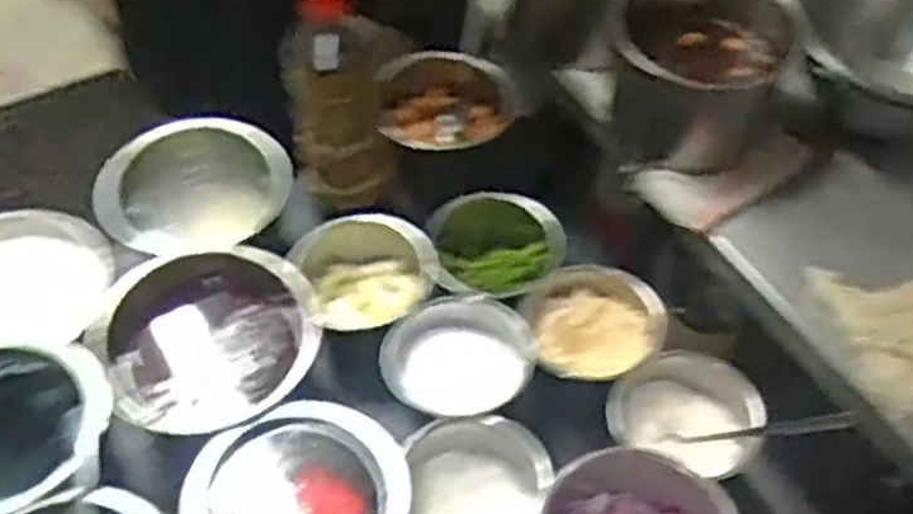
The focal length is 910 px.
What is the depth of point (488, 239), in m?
0.83
